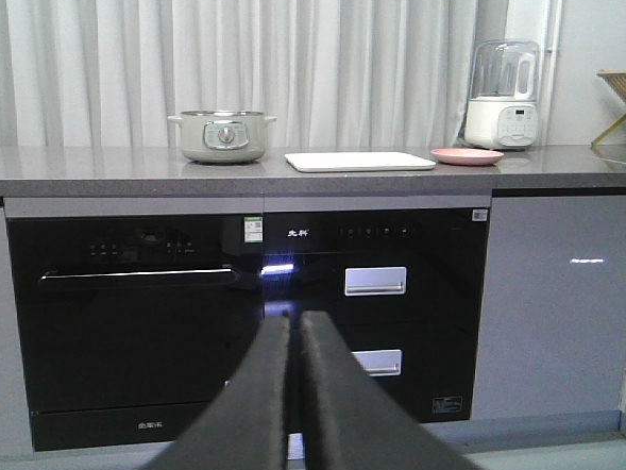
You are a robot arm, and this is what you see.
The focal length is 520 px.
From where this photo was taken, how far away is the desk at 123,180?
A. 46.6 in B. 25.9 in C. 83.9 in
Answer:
A
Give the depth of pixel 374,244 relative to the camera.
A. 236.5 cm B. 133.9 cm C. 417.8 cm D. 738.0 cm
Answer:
B
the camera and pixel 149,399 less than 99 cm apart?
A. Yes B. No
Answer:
B
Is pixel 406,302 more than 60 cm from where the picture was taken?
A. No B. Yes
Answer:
B
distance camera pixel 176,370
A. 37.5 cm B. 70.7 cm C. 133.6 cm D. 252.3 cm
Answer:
C
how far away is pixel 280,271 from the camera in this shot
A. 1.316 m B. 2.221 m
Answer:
A
